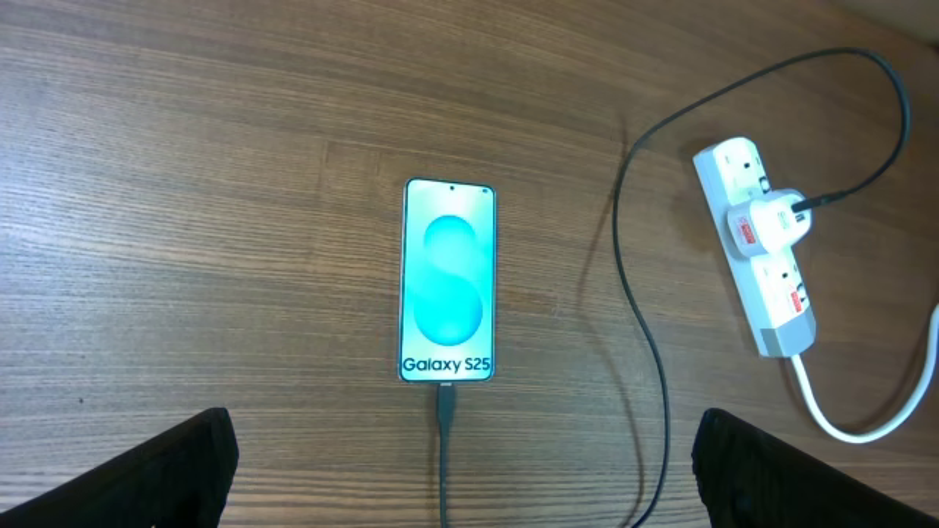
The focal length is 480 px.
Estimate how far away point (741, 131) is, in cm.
47.5
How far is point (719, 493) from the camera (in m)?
0.087
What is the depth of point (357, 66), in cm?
35.0
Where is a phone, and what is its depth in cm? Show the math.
Location: (448, 228)
Edges: (447, 182), (447, 380)
Span in pixels = 380 - 182 = 198 px
Actual span ≈ 14.4 cm
Depth = focal length × actual span / span in pixels = 480 × 14.4 / 198 = 34.9 cm
